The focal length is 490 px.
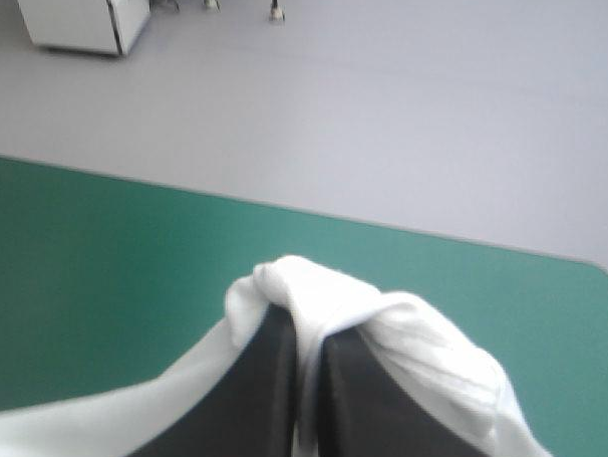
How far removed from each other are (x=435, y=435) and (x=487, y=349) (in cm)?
56.1

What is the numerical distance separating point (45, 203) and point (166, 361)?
29.2 centimetres

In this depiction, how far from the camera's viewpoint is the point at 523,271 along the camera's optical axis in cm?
65.9

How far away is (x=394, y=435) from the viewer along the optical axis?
0.226ft

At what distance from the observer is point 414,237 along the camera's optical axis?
0.68 meters

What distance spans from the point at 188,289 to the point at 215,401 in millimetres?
543

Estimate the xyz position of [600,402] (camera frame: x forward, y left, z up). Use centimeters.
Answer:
(55.4, -32.2, -18.8)

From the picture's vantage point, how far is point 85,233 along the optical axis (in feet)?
2.11

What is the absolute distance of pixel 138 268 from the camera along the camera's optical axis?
61.6 cm

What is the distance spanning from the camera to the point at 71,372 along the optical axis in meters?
0.53

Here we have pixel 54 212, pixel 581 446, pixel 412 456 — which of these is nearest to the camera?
pixel 412 456

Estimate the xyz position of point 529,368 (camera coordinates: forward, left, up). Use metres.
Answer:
(0.573, -0.254, -0.157)

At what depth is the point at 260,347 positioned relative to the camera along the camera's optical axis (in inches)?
3.75

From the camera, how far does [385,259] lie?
655 mm

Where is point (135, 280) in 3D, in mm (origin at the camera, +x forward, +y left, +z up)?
(606, 204, -63)

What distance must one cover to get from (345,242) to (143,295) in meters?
0.26

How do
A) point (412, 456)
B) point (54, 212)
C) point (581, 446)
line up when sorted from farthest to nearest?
point (54, 212) → point (581, 446) → point (412, 456)

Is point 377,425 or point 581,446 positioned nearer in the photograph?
point 377,425

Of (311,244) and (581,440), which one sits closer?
(581,440)

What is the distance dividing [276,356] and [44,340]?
0.54 m

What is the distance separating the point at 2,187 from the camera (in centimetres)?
67.9

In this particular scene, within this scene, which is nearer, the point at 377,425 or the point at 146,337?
the point at 377,425
